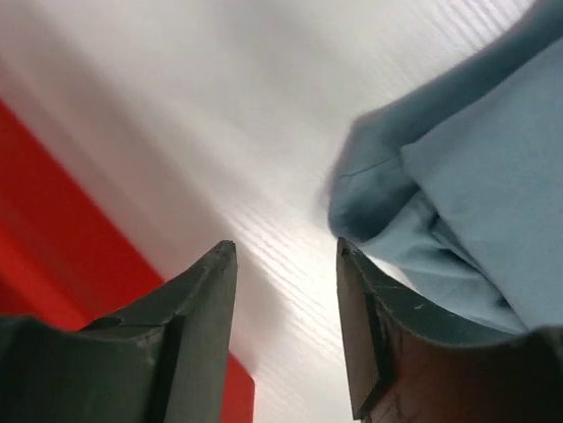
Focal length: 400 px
1. What's farther from the viewpoint: the spot at pixel x=233, y=291 or the cloth at x=502, y=207?
the cloth at x=502, y=207
2. how far is the spot at pixel x=539, y=162 from the cloth at x=502, y=207 in real life
2.6 cm
3. closer one? the spot at pixel x=112, y=194 / the spot at pixel x=148, y=330
the spot at pixel x=148, y=330
4. The spot at pixel x=62, y=65 is how far from the camera?
18.7 cm
5. At what distance from the camera does the spot at pixel x=95, y=287 appear?
16.7 cm
6. Find the distance between the spot at pixel x=539, y=162 and the camera.
17.8 cm
7. depth from camera for the spot at pixel x=516, y=45
16.9 cm
